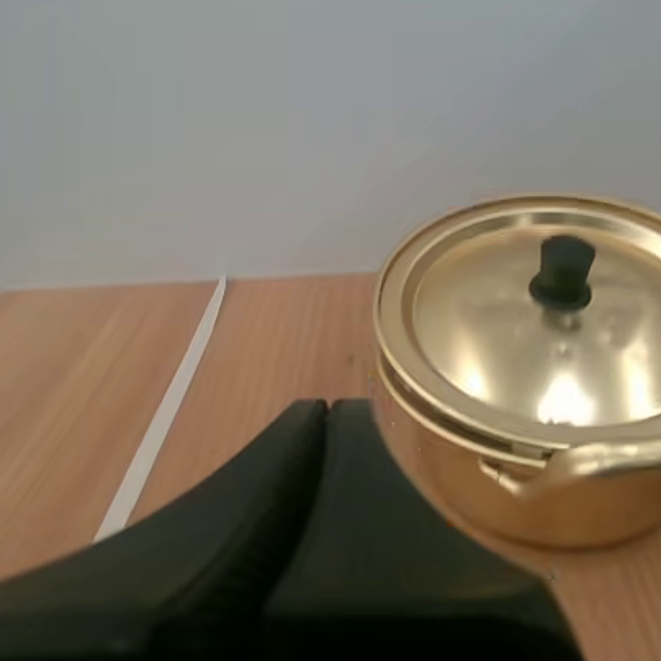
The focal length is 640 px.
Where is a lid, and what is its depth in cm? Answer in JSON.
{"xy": [552, 319], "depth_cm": 27.5}
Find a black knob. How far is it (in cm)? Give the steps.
Pixel: (560, 287)
Endpoints: (557, 309), (565, 236)
Size in the image = √((565 - 557)² + (309 - 236)²) = 73 px
True size ≈ 3.2 cm
Depth = focal length · true size / size in the image = 640 · 3.2 / 73 = 28.1 cm
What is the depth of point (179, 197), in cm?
47.5
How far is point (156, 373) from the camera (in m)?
0.401
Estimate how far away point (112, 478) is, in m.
0.323
